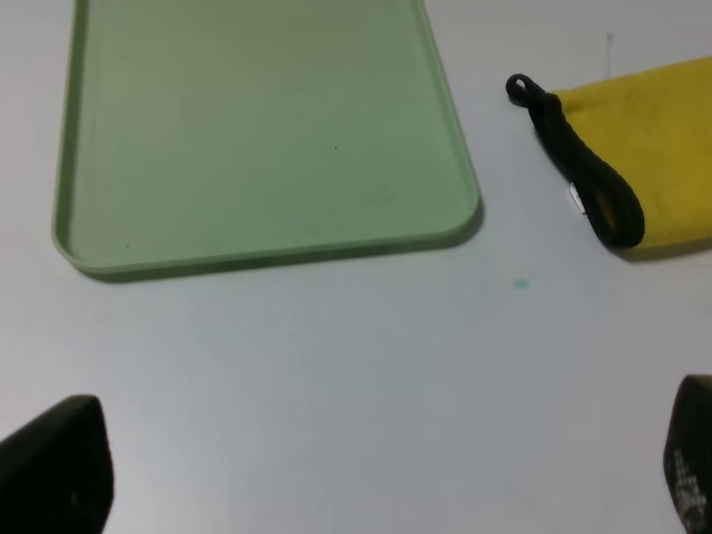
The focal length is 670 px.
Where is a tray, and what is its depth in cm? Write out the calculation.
Position in the image: (267, 255)
Edge pixels: (62, 140), (464, 140)
Span in pixels = 464 - 62 = 402 px
Real span ≈ 26.9 cm
Depth = focal length × real span / span in pixels = 670 × 26.9 / 402 = 44.8 cm
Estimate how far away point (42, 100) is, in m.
0.473
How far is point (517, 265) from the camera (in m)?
0.427
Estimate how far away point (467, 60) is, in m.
0.521
